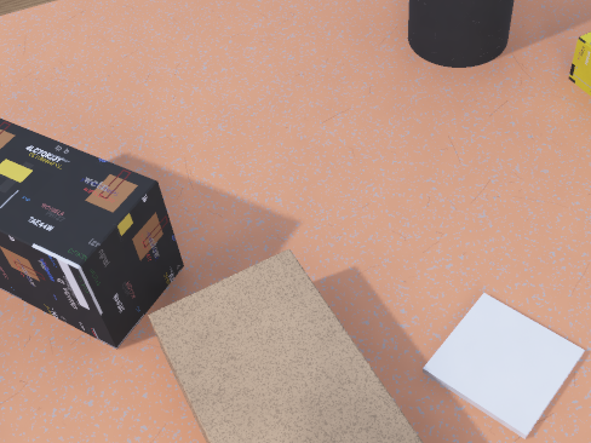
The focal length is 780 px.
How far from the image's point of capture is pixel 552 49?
0.542m

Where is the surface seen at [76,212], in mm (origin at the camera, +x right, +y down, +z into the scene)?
(-106, -4, 379)

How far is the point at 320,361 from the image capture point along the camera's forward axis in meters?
0.357

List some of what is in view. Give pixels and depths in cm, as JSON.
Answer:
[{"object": "box", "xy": [49, 224], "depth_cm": 37.6}, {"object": "tile", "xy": [504, 363], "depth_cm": 38.4}]

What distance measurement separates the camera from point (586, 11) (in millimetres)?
567

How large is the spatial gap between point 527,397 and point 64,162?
258 millimetres

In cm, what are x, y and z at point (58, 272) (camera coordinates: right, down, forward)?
(-11.4, 2.5, 37.5)

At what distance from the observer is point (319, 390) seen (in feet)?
1.140

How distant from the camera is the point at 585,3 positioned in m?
0.574

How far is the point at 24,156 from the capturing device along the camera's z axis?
1.339 feet

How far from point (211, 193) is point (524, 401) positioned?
21.9cm

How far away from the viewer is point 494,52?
0.536m

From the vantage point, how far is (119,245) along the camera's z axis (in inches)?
14.94
